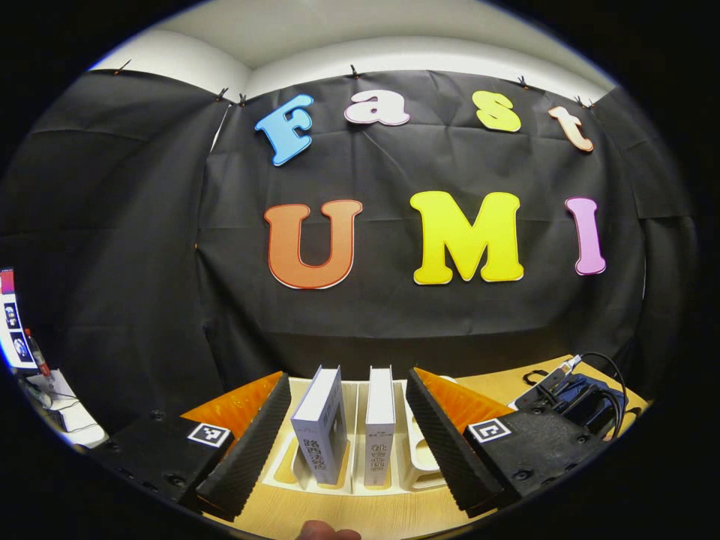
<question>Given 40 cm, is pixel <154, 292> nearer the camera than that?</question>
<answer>nope</answer>
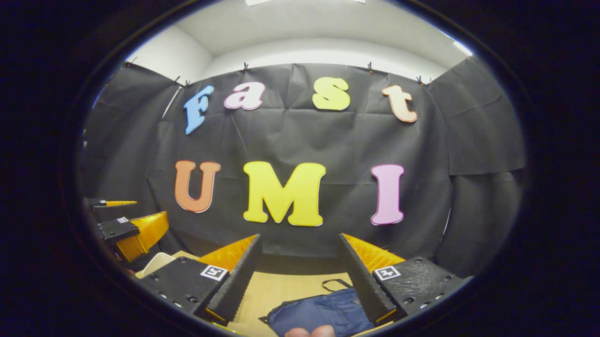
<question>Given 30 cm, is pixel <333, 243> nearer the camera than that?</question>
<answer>nope</answer>
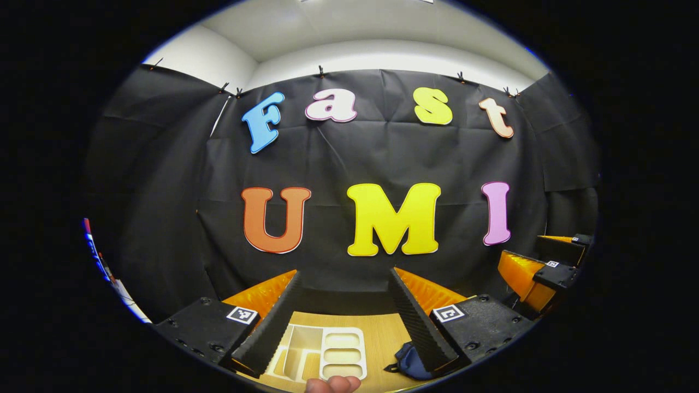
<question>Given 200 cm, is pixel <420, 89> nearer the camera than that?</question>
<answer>yep</answer>
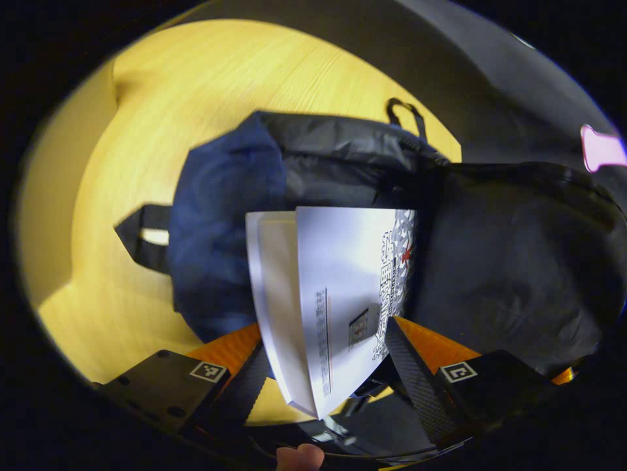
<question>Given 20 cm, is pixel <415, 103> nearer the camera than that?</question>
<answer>nope</answer>
